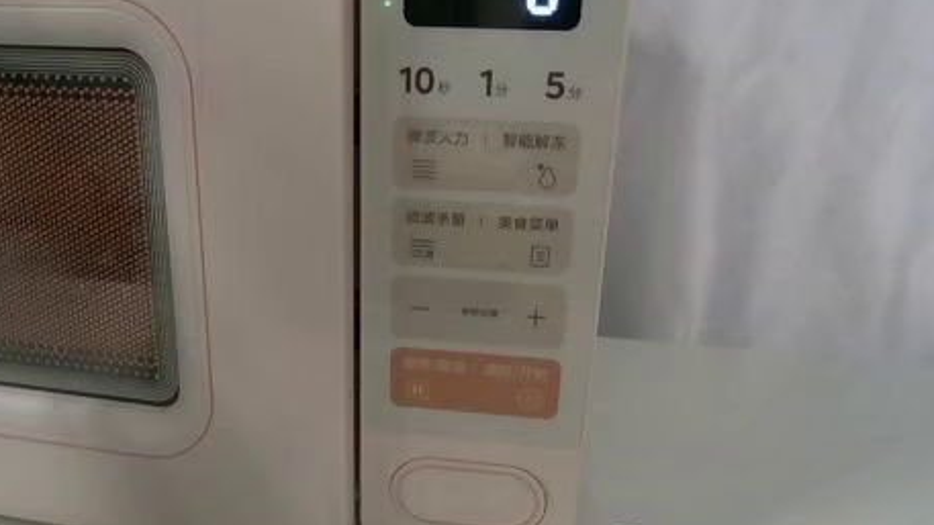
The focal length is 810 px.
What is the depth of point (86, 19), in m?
0.258
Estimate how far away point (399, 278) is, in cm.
27.0
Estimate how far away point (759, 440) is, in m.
0.422
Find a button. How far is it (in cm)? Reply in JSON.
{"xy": [442, 493], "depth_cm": 29.6}
